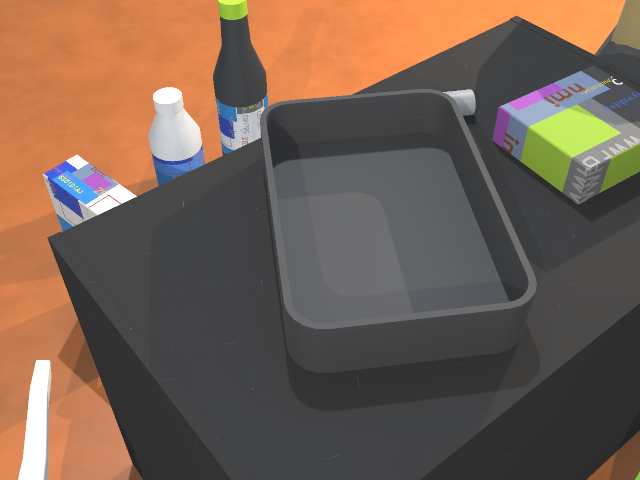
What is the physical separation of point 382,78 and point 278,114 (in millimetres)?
616

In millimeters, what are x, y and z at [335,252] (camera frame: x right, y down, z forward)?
(9, 7, 449)

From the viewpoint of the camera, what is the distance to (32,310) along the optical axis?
0.788m

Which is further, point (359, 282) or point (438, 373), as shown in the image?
point (359, 282)

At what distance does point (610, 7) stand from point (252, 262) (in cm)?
101.0

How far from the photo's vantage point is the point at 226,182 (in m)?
0.499

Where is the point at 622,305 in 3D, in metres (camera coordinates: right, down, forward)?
(0.169, 0.037, 0.422)

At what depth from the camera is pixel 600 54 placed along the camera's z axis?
35.01 inches

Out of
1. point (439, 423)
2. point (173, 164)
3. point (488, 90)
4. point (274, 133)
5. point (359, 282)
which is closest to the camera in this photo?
point (439, 423)

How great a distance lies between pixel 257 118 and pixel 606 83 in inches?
17.08

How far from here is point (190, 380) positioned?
0.389m

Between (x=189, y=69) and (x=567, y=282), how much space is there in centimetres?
80.0

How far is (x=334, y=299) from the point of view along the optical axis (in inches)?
16.65

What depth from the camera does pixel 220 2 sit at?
77.5 centimetres

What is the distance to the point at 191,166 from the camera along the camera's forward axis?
82.1 centimetres

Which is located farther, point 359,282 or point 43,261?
point 43,261

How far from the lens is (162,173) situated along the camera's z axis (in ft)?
2.709
